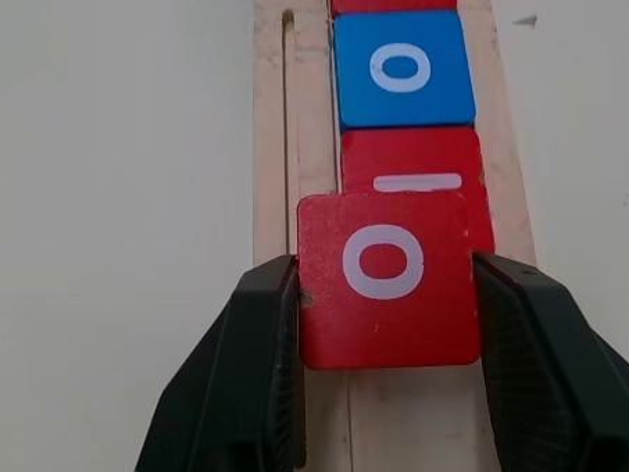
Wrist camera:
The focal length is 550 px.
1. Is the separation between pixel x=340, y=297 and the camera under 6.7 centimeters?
no
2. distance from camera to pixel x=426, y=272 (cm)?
9.2 centimeters
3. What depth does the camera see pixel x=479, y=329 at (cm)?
8.9 centimeters
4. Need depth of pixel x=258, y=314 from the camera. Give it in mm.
76 millimeters
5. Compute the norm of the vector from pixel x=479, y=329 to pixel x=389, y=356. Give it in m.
0.016 meters
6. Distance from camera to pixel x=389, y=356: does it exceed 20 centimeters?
no
